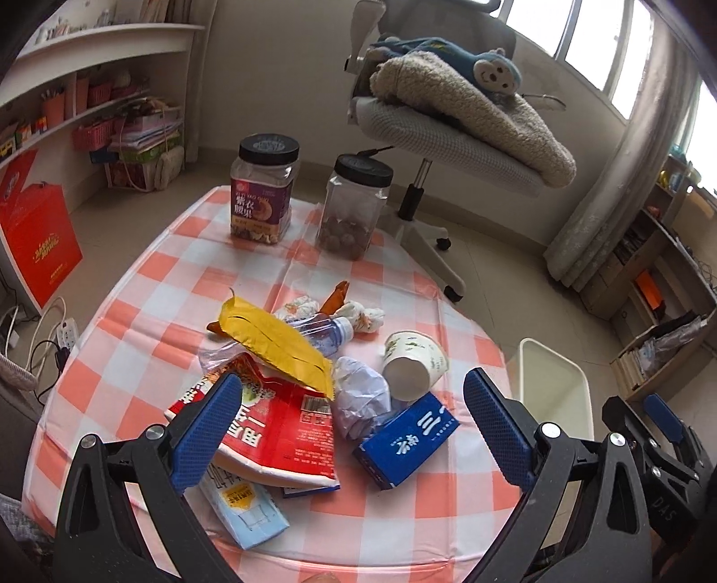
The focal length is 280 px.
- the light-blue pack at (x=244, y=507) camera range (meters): 0.17
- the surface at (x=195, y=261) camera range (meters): 0.38
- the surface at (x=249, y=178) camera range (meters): 0.36
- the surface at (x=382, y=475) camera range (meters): 0.22
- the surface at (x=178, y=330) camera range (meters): 0.30
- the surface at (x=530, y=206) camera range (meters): 1.22
